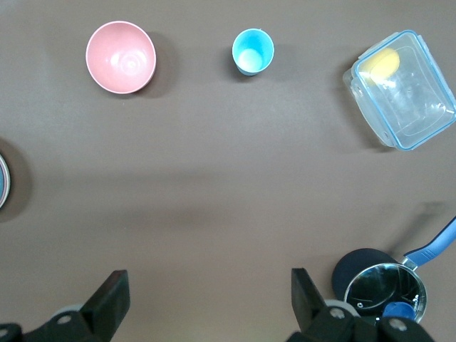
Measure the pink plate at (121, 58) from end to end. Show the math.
Real size: about 13.6 cm
Edge pixels: (120, 21), (120, 93)
Size in pixels = 93 - 21 = 72 px
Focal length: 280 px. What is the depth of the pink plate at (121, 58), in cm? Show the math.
Depth = focal length * real size / size in pixels = 280 * 13.6 / 72 = 52.9 cm
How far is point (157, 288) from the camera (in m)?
0.644
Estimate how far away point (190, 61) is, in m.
0.575
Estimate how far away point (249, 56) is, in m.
0.562
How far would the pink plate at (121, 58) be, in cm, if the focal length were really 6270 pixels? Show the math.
Depth = focal length * real size / size in pixels = 6270 * 13.6 / 72 = 1184.3 cm
